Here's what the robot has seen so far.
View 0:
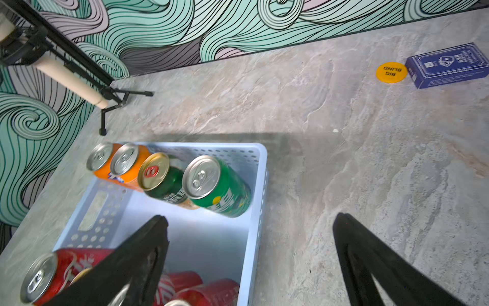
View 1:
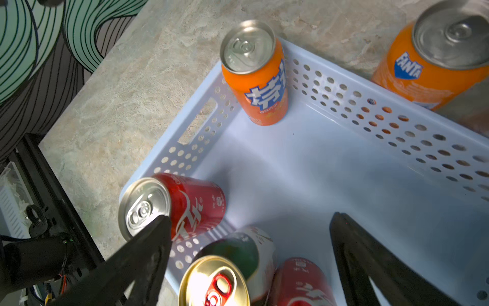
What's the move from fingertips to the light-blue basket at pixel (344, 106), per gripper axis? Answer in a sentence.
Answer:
Your fingertips get to the light-blue basket at pixel (344, 106) if you move the hand 4.3 inches right, 1.7 inches up and 5.5 inches forward.
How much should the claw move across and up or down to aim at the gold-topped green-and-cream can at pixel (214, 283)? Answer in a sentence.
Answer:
To aim the arm at the gold-topped green-and-cream can at pixel (214, 283), jog it 0.9 inches left and 1.5 inches down.
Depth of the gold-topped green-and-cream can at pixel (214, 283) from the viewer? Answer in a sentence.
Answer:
The gold-topped green-and-cream can at pixel (214, 283) sits 4.6 inches from the camera.
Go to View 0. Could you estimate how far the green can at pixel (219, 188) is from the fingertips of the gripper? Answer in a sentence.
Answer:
From the end effector fingertips to the green can at pixel (219, 188) it is 4.8 inches.
